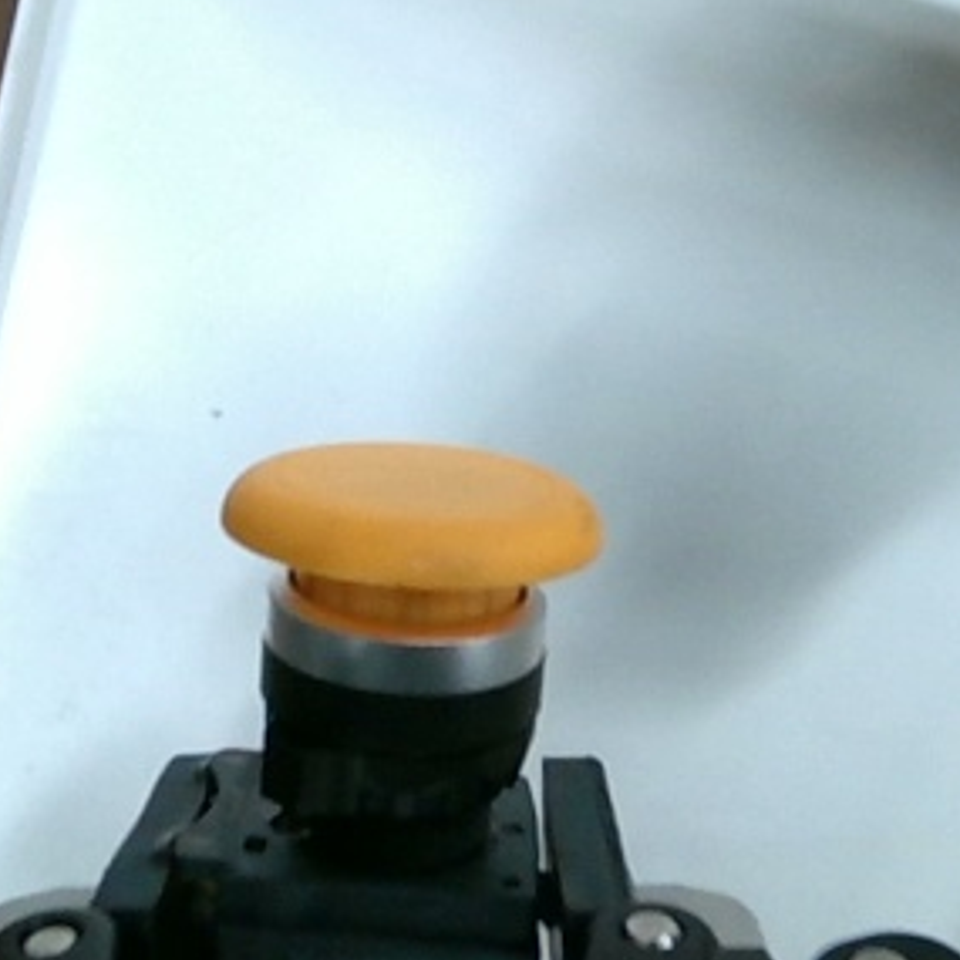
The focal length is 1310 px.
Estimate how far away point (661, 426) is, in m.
0.20
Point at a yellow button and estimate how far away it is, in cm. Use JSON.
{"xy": [362, 520], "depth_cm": 13.3}
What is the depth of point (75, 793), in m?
0.22
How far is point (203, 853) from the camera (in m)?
0.13
